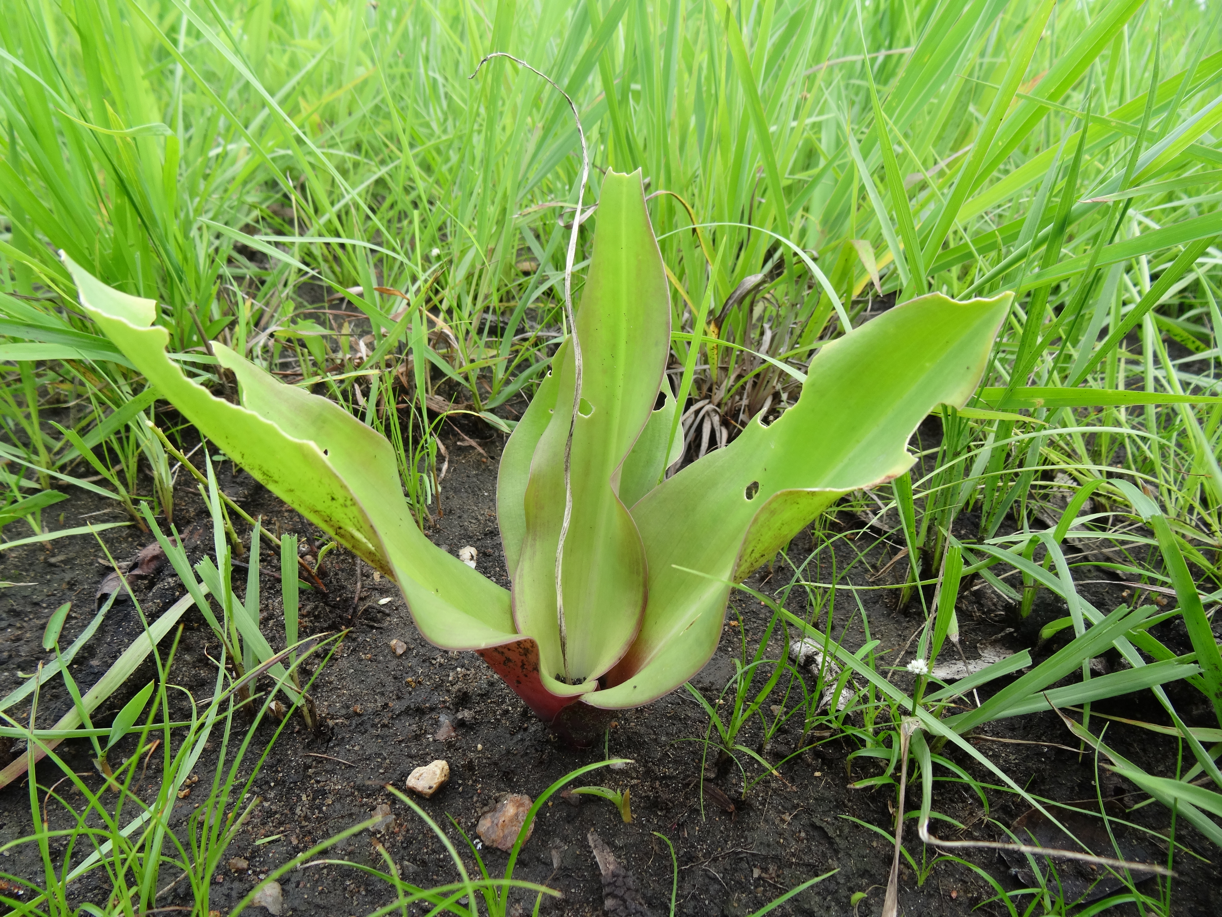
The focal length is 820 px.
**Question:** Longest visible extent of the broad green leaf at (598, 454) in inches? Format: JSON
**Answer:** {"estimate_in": 7.8}

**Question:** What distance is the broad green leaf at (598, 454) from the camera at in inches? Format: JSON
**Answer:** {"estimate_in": 12.7}

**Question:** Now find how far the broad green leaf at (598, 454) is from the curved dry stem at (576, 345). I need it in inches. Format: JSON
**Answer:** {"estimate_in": 2.0}

